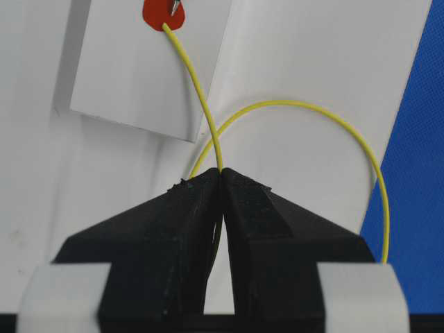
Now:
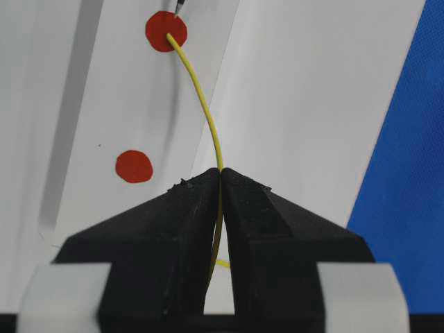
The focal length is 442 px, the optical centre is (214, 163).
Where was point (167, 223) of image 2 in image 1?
on the gripper
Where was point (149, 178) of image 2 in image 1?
[180, 26]
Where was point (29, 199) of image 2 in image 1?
[44, 70]
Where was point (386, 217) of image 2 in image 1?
[440, 95]
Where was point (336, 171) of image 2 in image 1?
[385, 36]
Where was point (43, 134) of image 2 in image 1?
out of view
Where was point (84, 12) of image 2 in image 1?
out of view
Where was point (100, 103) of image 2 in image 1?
out of view
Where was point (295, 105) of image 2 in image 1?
out of view
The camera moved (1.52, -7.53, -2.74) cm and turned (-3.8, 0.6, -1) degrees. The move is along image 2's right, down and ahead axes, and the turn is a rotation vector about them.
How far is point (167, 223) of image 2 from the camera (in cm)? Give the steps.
In image 1: it moves with the camera, so can't triangulate
Depth by eye ≈ 8.8 cm
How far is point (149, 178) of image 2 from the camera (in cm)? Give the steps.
In image 1: (180, 26)
Lens distortion: small
Corrected for the turn = (180, 26) rotated by (3.8, -0.6, 1) degrees = (177, -8)
Shift in y = -8 - 178 = -186 px
Pixels from centre = -8 - 163 = -171 px
Depth = (focal length * move down - pixels from centre * move ahead) / shift = (442 * (-7.53) - (-171) * (-2.74)) / (-186) = (-3328.26 - 468.54) / (-186) = -3796.8 / (-186) = 20.4 cm
